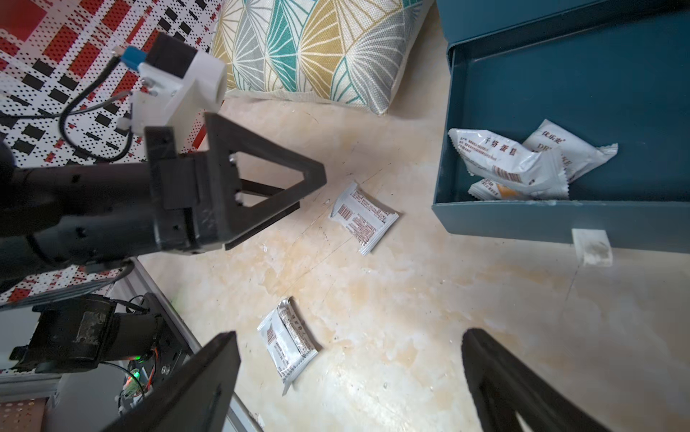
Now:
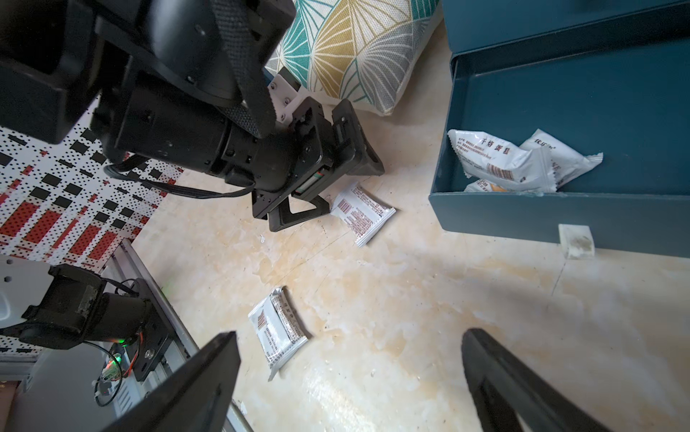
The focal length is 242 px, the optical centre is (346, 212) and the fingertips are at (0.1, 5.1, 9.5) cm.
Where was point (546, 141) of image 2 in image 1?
[555, 133]
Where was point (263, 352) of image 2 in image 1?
[275, 367]
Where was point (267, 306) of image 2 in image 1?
[275, 320]
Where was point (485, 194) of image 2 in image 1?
[493, 203]
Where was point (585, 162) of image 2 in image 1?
[599, 155]
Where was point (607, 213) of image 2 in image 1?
[626, 219]
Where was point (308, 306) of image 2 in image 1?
[316, 317]
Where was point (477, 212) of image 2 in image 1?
[485, 220]
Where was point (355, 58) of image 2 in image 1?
[344, 57]
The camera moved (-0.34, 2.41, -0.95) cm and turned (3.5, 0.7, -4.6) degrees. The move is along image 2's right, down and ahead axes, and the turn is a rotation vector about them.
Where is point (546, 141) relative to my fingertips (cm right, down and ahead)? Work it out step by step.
In image 1: (555, 133)
Lens distortion: small
With the camera's turn undone = (555, 133) rotated by (-3.5, -0.7, 4.6) degrees = (552, 166)
Parallax in y = 166 - 141 = 25 px
Pixels from centre = 166 - 212 = -46 px
Depth = (focal length * move down - pixels from centre * move ahead) / parallax = (242 * 2.41 - (-46) * (-0.95)) / 25 = (583.22 - 43.7) / 25 = 539.52 / 25 = 21.6 cm
Right of the camera ~ 17.9 cm
Down from the camera ~ -5.9 cm
From the fingertips = (right, down, depth) - fingertips = (17.9, -5.9, 21.6) - (0.1, 5.1, 9.5) = (17.8, -11.0, 12.1) cm
Would closing now pinch that exact spot? no
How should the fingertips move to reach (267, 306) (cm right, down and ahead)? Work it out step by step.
In image 1: (275, 320)
Lens distortion: small
With the camera's turn undone = (275, 320) rotated by (-3.5, -0.7, 4.6) degrees = (260, 332)
Parallax in y = 332 - 306 = 26 px
Pixels from centre = 332 - 212 = 120 px
Depth = (focal length * move down - pixels from centre * move ahead) / parallax = (242 * 2.41 - 120 * (-0.95)) / 26 = (583.22 - (-114)) / 26 = 697.22 / 26 = 26.8 cm
Right of the camera ~ -8.8 cm
Down from the camera ~ 9.7 cm
From the fingertips = (right, down, depth) - fingertips = (-8.8, 9.7, 26.8) - (0.1, 5.1, 9.5) = (-8.9, 4.6, 17.3) cm
Would closing now pinch that exact spot? no
